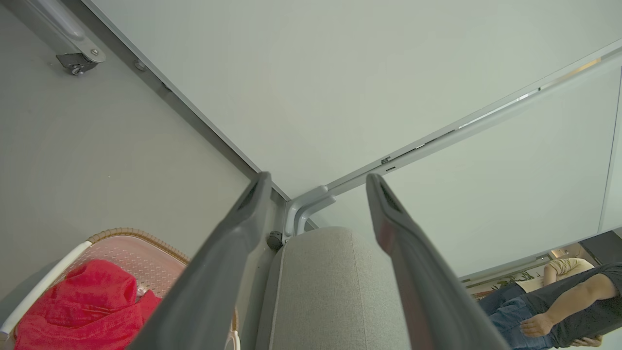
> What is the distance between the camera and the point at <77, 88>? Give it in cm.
52.4 cm
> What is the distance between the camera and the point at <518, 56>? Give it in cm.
63.2 cm
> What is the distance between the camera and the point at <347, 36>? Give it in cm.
60.7 cm
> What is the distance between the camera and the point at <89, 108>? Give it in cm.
52.8 cm
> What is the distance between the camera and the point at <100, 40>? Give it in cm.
62.5 cm
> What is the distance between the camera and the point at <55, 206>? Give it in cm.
40.5 cm
